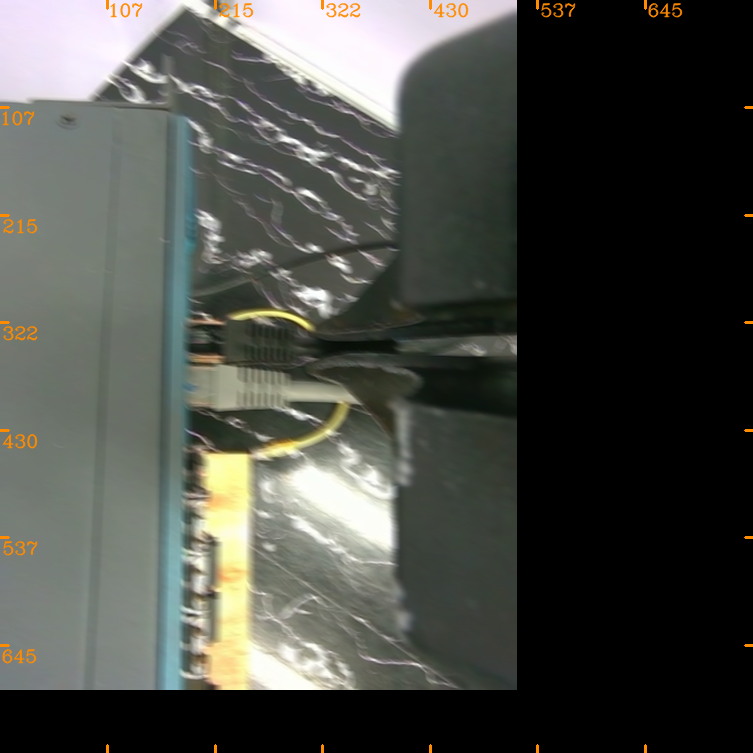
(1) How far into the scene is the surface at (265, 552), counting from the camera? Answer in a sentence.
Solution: Seen from the camera, the surface at (265, 552) lies at a depth of 40.1 centimetres.
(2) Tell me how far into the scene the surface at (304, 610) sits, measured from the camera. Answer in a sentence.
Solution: In this image, the depth of the surface at (304, 610) is roughly 39.3 centimetres.
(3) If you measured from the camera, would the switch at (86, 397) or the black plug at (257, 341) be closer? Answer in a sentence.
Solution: From the camera's viewpoint, the closer of the switch at (86, 397) and the black plug at (257, 341) is the switch.
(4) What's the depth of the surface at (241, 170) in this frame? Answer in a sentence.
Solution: Measured from the camera, the surface at (241, 170) is 50.2 centimetres away.
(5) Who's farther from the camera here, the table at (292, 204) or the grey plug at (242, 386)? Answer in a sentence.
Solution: Of the table at (292, 204) and the grey plug at (242, 386), the one sitting further away is the table.
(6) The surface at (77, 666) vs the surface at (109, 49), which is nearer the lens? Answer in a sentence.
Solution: The surface at (77, 666) and the surface at (109, 49) differ in depth, and the closer of them is the surface at (77, 666).
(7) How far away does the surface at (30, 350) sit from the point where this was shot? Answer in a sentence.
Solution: The z-distance from the camera to the surface at (30, 350) is 10.9 centimetres.
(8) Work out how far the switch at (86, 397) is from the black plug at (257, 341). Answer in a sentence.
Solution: A straight line from the switch at (86, 397) to the black plug at (257, 341) would be 5.3 centimetres long.
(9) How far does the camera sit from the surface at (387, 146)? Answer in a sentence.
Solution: The camera sees the surface at (387, 146) at a depth of 53.6 centimetres.
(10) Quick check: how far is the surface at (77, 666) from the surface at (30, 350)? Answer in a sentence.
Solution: Measured point to point, the surface at (77, 666) and the surface at (30, 350) are 7.5 centimetres apart.
